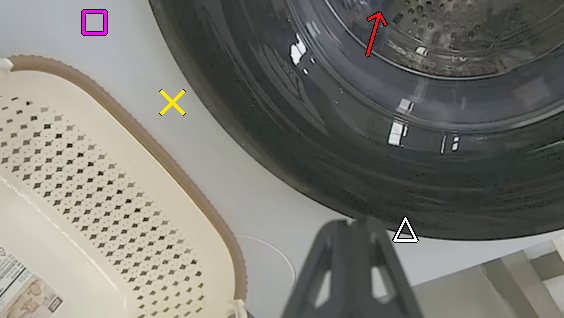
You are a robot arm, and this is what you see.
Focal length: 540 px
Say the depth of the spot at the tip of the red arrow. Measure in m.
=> approximately 0.406 meters
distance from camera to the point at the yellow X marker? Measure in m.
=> approximately 0.493 meters
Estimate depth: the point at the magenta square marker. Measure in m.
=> approximately 0.464 meters
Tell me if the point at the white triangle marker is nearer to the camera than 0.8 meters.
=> yes
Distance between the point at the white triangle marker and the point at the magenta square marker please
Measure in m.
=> approximately 0.313 meters
